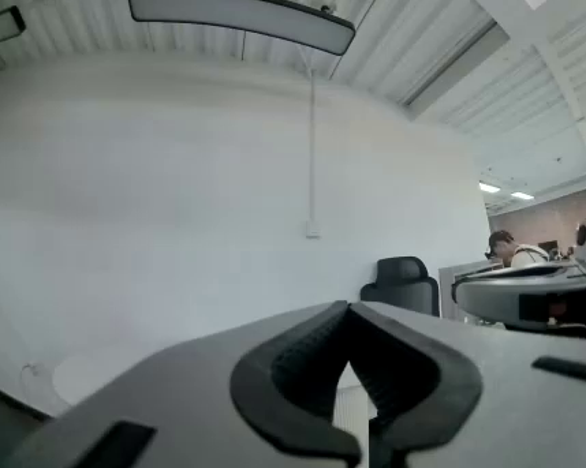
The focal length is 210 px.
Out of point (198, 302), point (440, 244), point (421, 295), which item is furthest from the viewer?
point (440, 244)

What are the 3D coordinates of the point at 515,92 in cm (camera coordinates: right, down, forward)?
(225.7, -146.5, 100.8)

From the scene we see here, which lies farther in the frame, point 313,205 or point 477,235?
point 477,235

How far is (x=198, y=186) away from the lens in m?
1.111

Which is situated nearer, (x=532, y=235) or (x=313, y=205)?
(x=313, y=205)

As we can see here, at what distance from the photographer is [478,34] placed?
2.328 feet

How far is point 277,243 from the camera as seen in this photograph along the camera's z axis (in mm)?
1159

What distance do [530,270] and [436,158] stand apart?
2.081 metres

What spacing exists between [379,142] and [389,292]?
1.172 metres

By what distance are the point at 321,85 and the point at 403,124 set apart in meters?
0.870

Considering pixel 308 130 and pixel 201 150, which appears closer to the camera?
pixel 201 150

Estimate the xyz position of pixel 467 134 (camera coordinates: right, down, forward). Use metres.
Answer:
(2.316, -1.328, 1.903)

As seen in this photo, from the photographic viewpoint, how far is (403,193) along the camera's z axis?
142.3 cm

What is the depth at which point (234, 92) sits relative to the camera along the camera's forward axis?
1243mm

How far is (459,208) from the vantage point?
1575 millimetres

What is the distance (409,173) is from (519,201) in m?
5.923

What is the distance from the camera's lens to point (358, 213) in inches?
51.14

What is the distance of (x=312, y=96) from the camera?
1.384m

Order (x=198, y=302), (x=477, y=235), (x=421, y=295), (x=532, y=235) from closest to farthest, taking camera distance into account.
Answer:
(x=198, y=302) < (x=421, y=295) < (x=477, y=235) < (x=532, y=235)

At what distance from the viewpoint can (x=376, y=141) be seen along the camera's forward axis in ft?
4.761

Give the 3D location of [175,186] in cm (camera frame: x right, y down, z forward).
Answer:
(-64.8, -23.9, 108.3)

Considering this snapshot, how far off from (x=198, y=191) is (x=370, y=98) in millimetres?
1629

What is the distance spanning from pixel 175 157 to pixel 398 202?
4.957 feet
